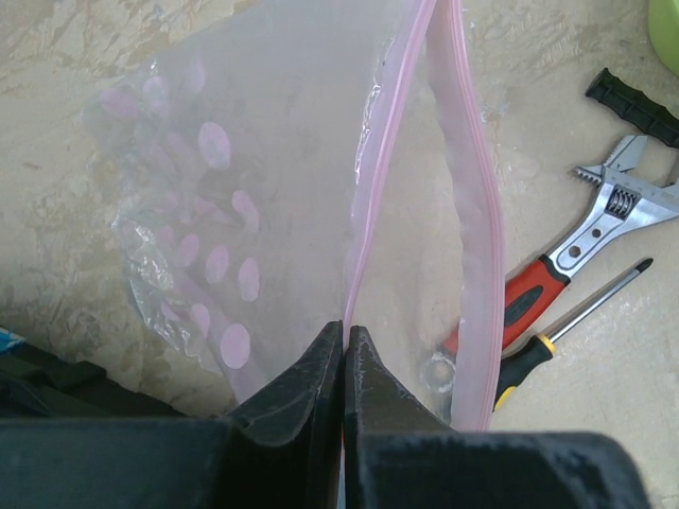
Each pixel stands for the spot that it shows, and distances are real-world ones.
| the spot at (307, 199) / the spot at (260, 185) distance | 3.9 centimeters |
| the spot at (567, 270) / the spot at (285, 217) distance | 21.8 centimeters |
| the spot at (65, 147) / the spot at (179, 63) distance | 12.1 centimeters |
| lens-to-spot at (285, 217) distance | 36.6 centimeters |
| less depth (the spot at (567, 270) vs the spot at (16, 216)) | The spot at (567, 270) |
